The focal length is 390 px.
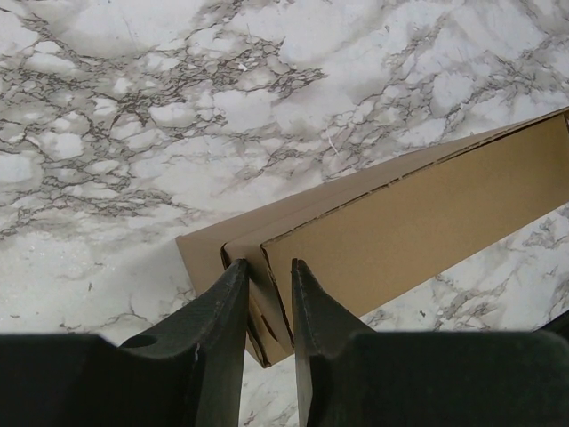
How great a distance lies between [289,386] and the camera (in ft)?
1.225

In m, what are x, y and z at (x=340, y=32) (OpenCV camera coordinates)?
(0.061, -0.196, 0.416)

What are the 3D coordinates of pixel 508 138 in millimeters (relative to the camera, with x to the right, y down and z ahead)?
(135, -45, 229)

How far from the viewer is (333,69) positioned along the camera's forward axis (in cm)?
41.1

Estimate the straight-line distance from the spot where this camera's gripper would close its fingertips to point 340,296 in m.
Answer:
0.052

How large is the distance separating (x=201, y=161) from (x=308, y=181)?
108mm

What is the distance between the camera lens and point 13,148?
0.302 metres

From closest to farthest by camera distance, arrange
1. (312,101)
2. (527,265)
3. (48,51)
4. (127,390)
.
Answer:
(127,390), (48,51), (312,101), (527,265)

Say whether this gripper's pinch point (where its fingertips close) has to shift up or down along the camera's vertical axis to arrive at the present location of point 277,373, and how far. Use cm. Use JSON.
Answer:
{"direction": "down", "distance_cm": 13.4}

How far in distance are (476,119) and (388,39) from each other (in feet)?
0.503

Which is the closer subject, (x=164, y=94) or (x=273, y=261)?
(x=273, y=261)

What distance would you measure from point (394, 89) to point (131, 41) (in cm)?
27.8

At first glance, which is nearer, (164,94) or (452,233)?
(452,233)

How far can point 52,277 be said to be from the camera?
307 millimetres

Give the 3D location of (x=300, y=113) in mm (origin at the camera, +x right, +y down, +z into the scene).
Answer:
(16, -102, 394)

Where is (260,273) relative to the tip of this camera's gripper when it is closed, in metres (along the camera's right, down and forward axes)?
(-0.004, 0.005, 0.014)

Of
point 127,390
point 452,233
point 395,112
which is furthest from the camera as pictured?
point 395,112

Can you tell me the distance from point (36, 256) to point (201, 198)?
0.455 feet

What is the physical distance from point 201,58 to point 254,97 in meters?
0.060

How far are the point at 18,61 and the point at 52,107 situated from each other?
0.041 metres

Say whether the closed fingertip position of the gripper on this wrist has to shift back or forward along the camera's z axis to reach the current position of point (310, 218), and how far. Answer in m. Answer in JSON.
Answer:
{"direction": "forward", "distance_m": 0.034}

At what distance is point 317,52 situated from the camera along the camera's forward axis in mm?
405

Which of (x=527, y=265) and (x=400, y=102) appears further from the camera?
(x=527, y=265)

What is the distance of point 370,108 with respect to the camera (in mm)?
425

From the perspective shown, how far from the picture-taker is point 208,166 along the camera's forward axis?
1.171ft

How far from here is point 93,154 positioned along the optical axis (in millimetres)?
323

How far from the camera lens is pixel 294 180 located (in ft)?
1.272
